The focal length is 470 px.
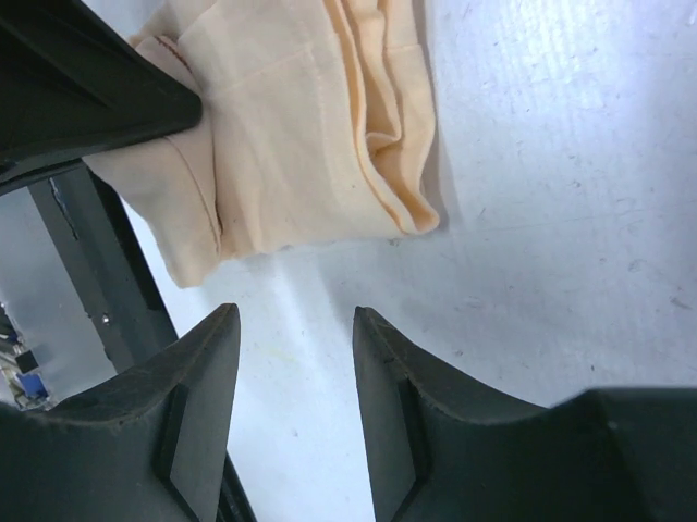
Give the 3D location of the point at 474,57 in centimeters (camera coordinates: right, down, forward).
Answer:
(3.1, -5.1, 12.0)

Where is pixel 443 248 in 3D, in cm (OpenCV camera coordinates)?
(2.9, -0.4, 14.8)

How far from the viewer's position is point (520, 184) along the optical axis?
0.13 m

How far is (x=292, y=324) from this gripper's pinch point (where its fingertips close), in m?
0.07

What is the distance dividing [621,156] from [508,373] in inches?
2.87

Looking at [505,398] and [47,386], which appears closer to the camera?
[505,398]

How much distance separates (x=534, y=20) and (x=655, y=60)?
0.085ft

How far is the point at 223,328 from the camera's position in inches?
4.64

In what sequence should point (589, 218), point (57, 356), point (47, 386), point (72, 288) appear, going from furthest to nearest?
point (47, 386) → point (57, 356) → point (72, 288) → point (589, 218)

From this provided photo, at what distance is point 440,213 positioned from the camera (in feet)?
0.47

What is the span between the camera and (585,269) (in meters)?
0.12

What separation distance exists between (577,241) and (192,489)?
10.5 cm

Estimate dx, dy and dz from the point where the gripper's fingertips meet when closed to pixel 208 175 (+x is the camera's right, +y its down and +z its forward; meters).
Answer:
(-0.036, -0.051, 0.028)

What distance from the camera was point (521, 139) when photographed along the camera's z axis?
0.12 meters

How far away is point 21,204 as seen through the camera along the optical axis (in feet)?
1.38

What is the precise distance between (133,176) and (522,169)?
0.13m

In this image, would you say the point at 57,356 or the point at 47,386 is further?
the point at 47,386

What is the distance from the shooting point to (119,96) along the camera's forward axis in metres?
0.15

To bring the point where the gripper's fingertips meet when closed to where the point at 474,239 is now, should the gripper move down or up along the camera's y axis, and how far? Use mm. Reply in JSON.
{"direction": "up", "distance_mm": 24}

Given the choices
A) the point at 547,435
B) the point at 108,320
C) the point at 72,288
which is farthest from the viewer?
the point at 72,288

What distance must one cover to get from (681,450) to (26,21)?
0.18m

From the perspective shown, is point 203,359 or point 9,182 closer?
point 203,359

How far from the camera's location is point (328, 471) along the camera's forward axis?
249 mm

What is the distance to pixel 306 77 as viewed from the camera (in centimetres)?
14.0

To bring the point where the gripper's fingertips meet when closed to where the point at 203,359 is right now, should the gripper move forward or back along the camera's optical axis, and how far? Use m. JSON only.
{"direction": "back", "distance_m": 0.052}

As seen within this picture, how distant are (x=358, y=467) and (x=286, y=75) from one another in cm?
17.9

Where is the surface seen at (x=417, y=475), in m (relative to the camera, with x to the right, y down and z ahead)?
(0.009, 0.030, 0.066)
